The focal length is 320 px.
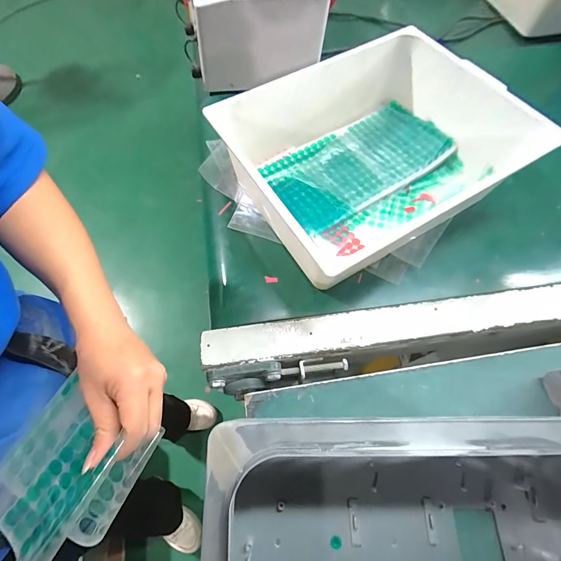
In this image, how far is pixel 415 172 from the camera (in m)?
0.507

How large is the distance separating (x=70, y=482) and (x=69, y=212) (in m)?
0.228

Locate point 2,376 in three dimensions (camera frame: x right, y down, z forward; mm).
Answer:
(-256, 89, 282)

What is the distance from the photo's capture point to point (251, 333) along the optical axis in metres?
0.402

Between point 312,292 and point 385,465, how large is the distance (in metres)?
0.216

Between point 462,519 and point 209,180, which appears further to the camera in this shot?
point 209,180

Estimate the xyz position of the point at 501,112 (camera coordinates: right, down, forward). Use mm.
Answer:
(314, -240, 472)

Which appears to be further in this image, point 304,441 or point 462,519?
point 462,519

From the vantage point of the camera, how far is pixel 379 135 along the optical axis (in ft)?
1.779

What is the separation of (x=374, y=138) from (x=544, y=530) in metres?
0.541

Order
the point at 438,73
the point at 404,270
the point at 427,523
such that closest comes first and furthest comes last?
the point at 427,523 → the point at 404,270 → the point at 438,73

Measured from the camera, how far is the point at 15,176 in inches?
10.32

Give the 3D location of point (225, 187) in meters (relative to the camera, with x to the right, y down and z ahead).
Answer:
(-0.087, -0.145, 0.496)

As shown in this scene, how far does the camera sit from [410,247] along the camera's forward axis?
46.1 cm

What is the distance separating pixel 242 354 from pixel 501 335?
32.8 centimetres

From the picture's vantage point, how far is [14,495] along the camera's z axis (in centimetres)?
24.2

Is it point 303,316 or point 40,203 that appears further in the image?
point 303,316

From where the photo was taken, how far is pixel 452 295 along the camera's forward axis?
1.421ft

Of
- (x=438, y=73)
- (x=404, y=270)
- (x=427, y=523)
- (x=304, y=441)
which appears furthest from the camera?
(x=438, y=73)

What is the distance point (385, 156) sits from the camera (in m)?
0.515

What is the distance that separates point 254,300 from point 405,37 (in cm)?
46.8

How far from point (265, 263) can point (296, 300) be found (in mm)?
69

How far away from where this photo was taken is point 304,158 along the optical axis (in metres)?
0.507
